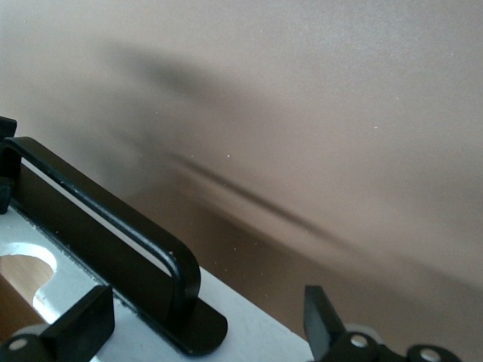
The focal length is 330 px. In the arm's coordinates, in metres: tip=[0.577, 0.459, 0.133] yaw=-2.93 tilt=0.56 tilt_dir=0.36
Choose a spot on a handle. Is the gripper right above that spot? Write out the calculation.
Handle: pixel (102, 213)
Where the gripper would land: (210, 291)
Gap right in the image ≈ -0.050 m
Gap up in the image ≈ 0.038 m
Image right, in the arm's axes = (cos(yaw), sin(yaw)) = (cos(-2.93), sin(-2.93)) = (-0.978, -0.210)
Image up, in the arm's axes = (-sin(yaw), cos(yaw)) = (0.210, -0.978)
Move = gap right · image right + gap up · image up = -0.050 · (-0.978, -0.210) + 0.038 · (0.210, -0.978) = (0.057, -0.027) m
New position = tip + move = (0.577, 0.459) + (0.057, -0.027) = (0.634, 0.432) m
Distance to move = √(0.057² + (-0.027)²) = 0.063 m
Lined up (within 0.02 m)? 0.063 ≥ 0.02, so no
